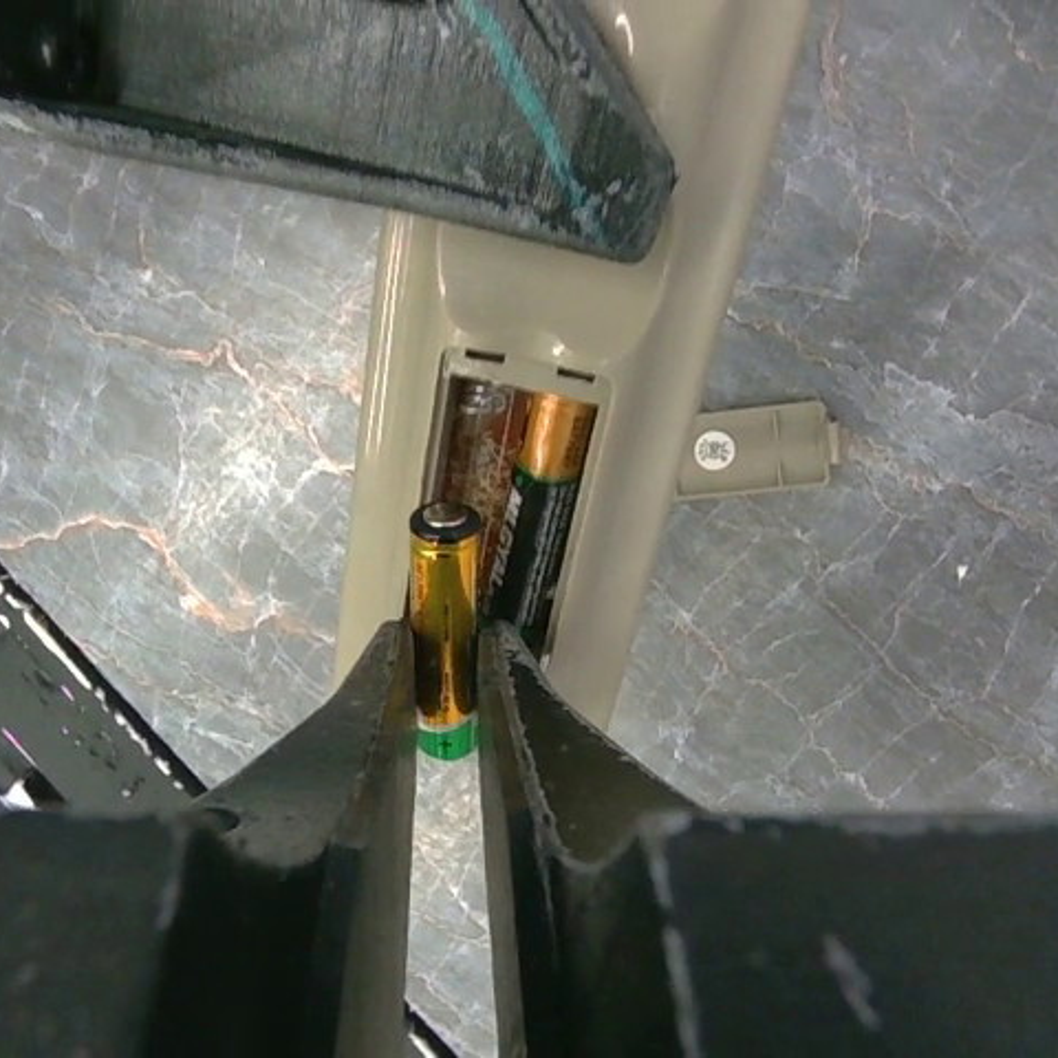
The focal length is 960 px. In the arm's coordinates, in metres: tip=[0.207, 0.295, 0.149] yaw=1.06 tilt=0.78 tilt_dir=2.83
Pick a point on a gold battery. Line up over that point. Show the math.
Gold battery: at (446, 523)
Spot straight below the gripper: (541, 532)
Offset right in the image ≈ 0.003 m
Offset up in the image ≈ 0.020 m
Image right, in the arm's axes = (cos(yaw), sin(yaw)) = (cos(1.06), sin(1.06)) = (0.489, 0.872)
Image up, in the arm's axes = (-sin(yaw), cos(yaw)) = (-0.872, 0.489)
Move = offset right × image right + offset up × image up = 0.003 × (0.489, 0.872) + 0.020 × (-0.872, 0.489) = (-0.016, 0.012) m
Goal = tip + move = (0.207, 0.295) + (-0.016, 0.012) = (0.191, 0.307) m
Length of the move = √((-0.016)² + 0.012²) = 0.02000 m
Lined up before moving (within 0.02 m)? 0.02000 ≥ 0.02, so no
